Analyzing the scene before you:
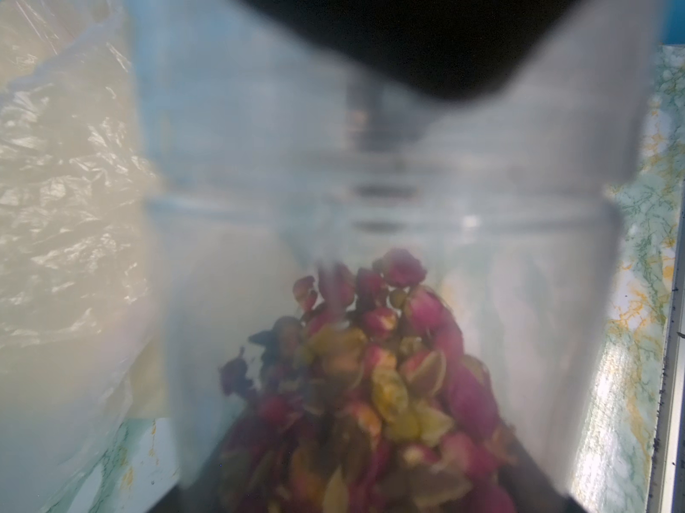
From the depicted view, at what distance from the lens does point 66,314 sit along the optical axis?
0.395ft

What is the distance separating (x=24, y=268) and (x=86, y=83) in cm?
6.7

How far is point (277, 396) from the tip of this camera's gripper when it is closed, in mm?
50

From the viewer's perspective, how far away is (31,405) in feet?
0.402

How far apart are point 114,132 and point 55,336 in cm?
7.8

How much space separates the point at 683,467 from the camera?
205 mm

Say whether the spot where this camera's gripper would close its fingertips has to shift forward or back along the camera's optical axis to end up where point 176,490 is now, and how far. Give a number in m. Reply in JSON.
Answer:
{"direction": "back", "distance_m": 0.030}

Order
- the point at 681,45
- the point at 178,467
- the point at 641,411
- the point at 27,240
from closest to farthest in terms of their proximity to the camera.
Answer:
the point at 27,240 → the point at 641,411 → the point at 178,467 → the point at 681,45

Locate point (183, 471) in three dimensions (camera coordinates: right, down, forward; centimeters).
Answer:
(-14.9, 19.0, 29.4)

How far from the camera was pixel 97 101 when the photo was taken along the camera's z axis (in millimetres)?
115

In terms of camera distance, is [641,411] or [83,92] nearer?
[83,92]

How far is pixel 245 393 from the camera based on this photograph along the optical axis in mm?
137

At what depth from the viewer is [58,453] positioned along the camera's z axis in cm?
13.8

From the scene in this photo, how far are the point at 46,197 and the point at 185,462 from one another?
27.8 cm

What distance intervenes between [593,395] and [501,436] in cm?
19.4

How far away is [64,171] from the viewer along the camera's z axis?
112 millimetres

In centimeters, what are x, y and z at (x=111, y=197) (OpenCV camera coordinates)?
(-9.1, -2.2, 12.0)

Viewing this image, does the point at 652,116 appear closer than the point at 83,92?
No

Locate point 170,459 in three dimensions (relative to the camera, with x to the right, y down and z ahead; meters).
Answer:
(-0.165, 0.183, 0.300)

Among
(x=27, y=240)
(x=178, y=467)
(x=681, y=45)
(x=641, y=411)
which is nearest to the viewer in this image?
(x=27, y=240)

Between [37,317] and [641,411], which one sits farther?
[641,411]

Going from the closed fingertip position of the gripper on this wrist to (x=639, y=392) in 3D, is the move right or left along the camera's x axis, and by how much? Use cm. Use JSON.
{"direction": "right", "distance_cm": 24.2}

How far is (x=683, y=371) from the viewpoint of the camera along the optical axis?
22.9 centimetres

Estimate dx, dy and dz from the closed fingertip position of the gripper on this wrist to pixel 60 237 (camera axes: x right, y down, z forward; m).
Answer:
(-0.111, -0.052, 0.016)

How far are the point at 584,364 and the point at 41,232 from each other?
0.354 metres

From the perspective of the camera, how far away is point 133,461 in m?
0.308

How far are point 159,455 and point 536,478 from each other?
0.340 meters
